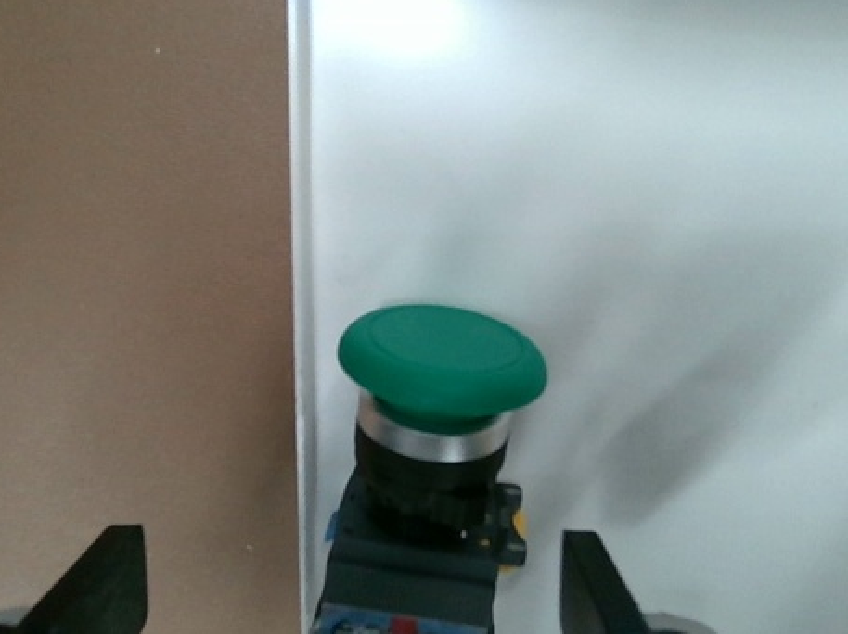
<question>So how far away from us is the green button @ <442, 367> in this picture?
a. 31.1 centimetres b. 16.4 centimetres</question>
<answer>b</answer>
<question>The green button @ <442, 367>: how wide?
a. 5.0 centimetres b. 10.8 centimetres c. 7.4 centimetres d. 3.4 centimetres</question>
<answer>a</answer>
